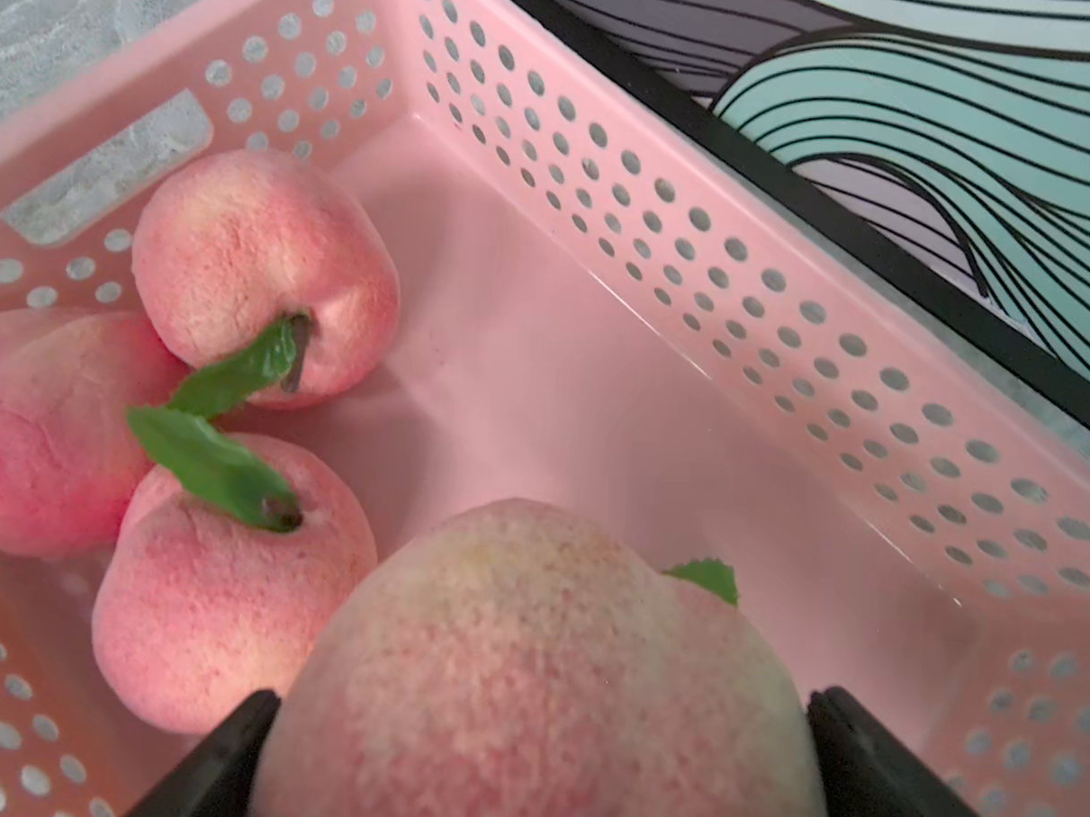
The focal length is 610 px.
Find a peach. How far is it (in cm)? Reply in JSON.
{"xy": [537, 748], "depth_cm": 6.5}
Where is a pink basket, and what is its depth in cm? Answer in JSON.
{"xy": [645, 362], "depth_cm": 24.8}
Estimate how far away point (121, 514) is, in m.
0.178
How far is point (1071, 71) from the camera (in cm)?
21.6
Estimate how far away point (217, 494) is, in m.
0.161
